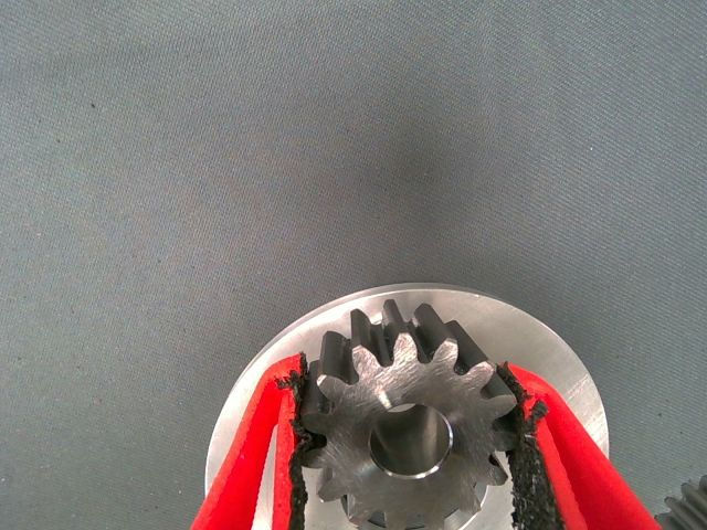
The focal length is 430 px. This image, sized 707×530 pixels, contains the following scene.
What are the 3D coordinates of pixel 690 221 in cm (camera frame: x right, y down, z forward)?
(10.5, -1.5, 13.5)

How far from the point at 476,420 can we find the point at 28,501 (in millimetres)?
148

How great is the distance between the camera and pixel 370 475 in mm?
81

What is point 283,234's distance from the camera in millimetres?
126

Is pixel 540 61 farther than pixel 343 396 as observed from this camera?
Yes

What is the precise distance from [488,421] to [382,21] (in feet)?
0.338

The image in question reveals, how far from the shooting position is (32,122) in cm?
11.3

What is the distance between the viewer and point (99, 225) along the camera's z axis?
0.395ft

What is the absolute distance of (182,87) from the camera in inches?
4.50

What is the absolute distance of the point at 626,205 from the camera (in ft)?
0.435

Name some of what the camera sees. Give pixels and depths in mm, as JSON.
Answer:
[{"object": "planetary gear", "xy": [405, 426], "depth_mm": 83}]

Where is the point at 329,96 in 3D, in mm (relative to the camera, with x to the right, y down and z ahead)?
(-9, -48, 118)

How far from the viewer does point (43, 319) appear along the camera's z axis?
0.410ft

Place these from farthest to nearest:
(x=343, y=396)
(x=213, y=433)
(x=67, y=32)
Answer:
(x=213, y=433)
(x=67, y=32)
(x=343, y=396)

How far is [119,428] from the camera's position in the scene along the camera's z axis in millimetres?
134

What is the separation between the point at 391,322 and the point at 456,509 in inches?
1.50

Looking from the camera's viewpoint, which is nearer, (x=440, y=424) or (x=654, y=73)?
(x=440, y=424)

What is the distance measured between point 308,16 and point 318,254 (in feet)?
0.212
